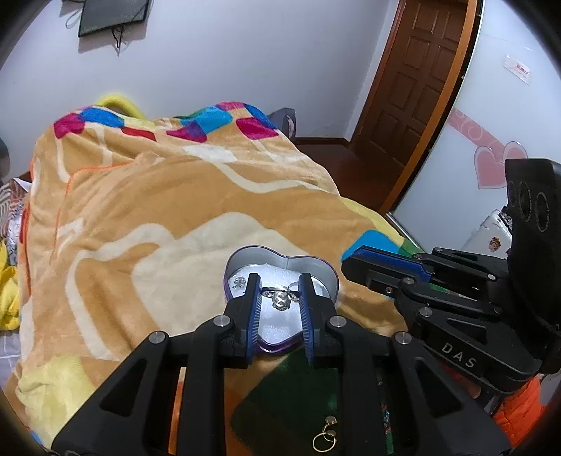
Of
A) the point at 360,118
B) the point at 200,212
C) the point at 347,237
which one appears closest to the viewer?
the point at 200,212

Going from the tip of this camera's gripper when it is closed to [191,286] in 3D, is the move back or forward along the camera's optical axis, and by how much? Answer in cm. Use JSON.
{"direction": "forward", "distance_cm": 5.4}

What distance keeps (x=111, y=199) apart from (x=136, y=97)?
1150mm

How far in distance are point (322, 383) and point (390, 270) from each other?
108mm

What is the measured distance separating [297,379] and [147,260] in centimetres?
17.9

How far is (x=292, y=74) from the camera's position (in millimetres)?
1284

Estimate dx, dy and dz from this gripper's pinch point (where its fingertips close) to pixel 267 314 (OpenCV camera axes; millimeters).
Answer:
(-10, 34, 27)

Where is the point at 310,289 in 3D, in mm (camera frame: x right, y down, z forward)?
(15, 32, 104)

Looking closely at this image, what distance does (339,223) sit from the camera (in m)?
0.280

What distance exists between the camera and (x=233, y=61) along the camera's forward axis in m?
1.028

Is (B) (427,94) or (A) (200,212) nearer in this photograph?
(A) (200,212)

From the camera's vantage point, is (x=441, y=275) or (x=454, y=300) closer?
(x=454, y=300)

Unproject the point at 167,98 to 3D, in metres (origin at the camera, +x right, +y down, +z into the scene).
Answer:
(-0.676, -0.762, 0.991)

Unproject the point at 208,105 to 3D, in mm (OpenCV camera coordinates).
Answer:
(-465, -774, 1179)

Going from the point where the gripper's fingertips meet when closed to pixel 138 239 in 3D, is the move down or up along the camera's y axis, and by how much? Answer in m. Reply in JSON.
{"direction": "up", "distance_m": 0.020}

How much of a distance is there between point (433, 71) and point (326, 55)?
86.8 centimetres

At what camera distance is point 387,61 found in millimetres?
1329

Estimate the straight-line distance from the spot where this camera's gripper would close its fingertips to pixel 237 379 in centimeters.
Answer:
8.9

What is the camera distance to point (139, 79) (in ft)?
2.621

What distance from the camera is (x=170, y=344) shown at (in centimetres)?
6.6

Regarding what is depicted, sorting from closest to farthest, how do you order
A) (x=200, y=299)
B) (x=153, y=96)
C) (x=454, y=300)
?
(x=454, y=300)
(x=200, y=299)
(x=153, y=96)

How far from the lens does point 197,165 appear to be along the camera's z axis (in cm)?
28.0

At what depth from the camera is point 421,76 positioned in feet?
3.702

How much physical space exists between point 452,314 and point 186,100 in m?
1.449

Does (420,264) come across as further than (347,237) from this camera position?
No

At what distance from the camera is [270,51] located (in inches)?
42.26

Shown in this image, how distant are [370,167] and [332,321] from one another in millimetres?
2096
